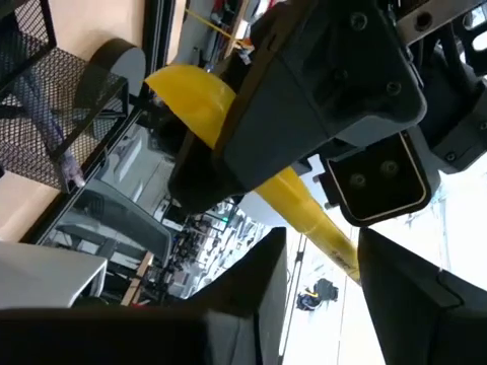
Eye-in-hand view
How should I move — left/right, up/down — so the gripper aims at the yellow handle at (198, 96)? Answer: 3.3 cm left and 4.7 cm up to line up with the yellow handle at (198, 96).
